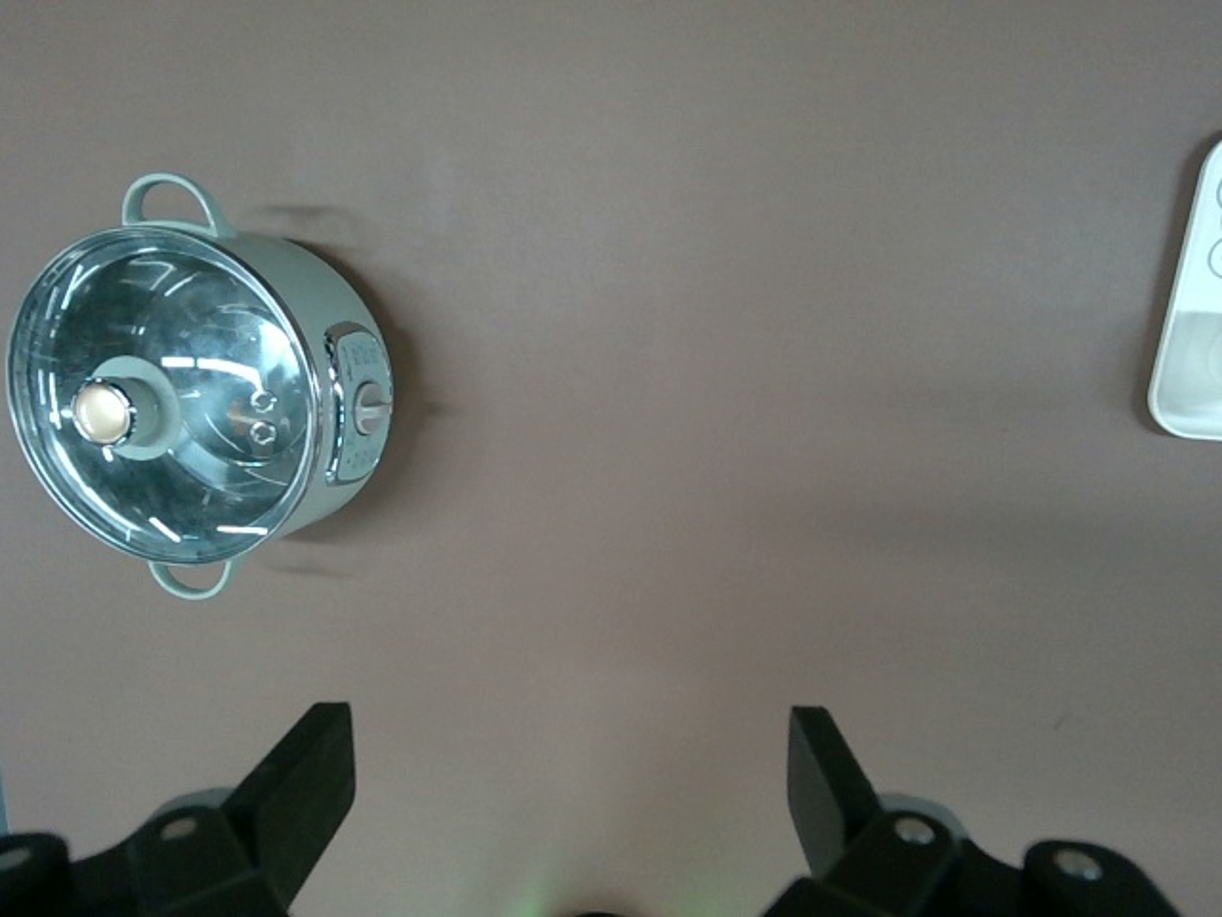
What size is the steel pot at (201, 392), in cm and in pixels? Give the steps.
True span ≈ 26.7 cm
Edges: (67, 512), (320, 260)
Span in pixels = √((320 − 67)² + (512 − 260)²) = 357 px
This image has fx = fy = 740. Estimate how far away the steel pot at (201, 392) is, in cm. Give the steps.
Distance from the camera = focal length × true span / span in pixels = 740 × 26.7 / 357 = 55.3 cm
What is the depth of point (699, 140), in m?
0.564
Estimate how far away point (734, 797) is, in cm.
67.6
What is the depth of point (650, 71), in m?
0.558
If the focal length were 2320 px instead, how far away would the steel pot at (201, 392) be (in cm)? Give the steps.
Distance from the camera = focal length × true span / span in pixels = 2320 × 26.7 / 357 = 173.5 cm
